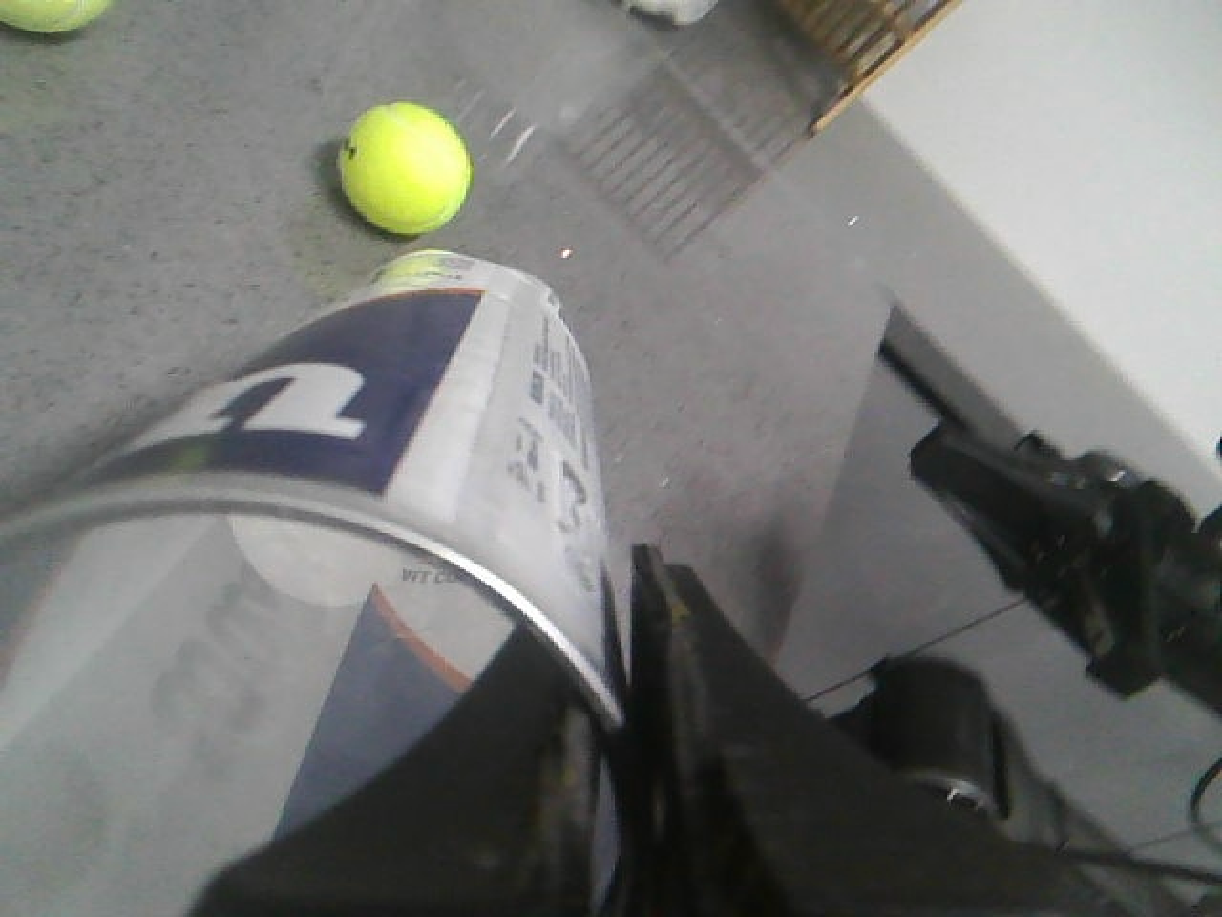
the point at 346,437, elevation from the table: 23.3 centimetres
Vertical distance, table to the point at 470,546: 24.1 centimetres
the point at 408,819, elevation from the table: 24.9 centimetres
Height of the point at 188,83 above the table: 0.0 centimetres
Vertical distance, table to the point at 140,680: 16.9 centimetres
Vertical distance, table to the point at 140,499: 22.9 centimetres
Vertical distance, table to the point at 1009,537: 15.8 centimetres
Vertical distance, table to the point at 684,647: 24.7 centimetres
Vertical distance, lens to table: 30.9 centimetres
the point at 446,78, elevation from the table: 0.0 centimetres
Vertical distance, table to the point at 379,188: 2.4 centimetres
